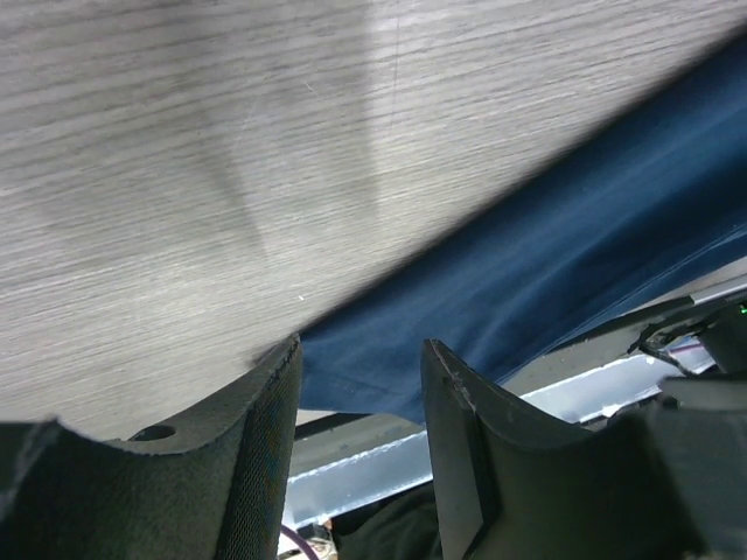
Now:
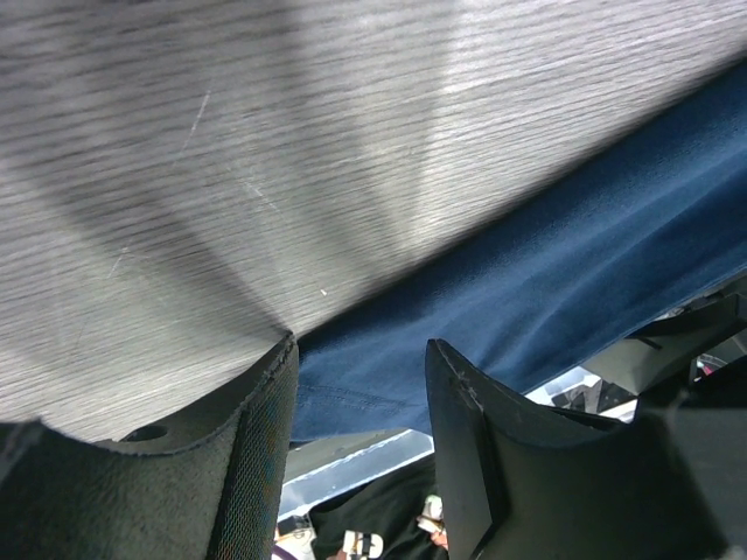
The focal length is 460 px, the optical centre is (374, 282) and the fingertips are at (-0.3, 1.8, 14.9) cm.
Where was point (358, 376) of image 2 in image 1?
[347, 363]
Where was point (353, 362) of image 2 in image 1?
[344, 350]
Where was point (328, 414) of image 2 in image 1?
[323, 393]
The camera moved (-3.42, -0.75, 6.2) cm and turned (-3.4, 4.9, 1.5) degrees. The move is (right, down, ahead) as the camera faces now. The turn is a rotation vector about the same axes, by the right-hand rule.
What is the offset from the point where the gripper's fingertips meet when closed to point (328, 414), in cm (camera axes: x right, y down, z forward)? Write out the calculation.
In image 1: (323, 393)
Lens distortion: small
Without the rotation = (323, 393) rotated by (3.4, -4.9, -1.5) degrees = (286, 368)
Parallax in y = 368 − 414 = -46 px
Pixels from centre = 368 − 282 = 86 px
Depth = (focal length × move down − pixels from centre × move ahead) / parallax = (460 × (-0.75) − 86 × 6.2) / (-46) = (-345 − 533.2) / (-46) = -878.2 / (-46) = 19.1 cm
Right of the camera = (x − centre x) × depth / focal length = (328 − 374) × 19.1 / 460 = -1.9 cm
Down from the camera = (y − centre y) × depth / focal length = (414 − 282) × 19.1 / 460 = 5.5 cm
Offset = (right, down, depth) − fingertips = (-1.9, 5.5, 19.1) − (-0.3, 1.8, 14.9) = (-1.6, 3.7, 4.2) cm
Between the fingers? no
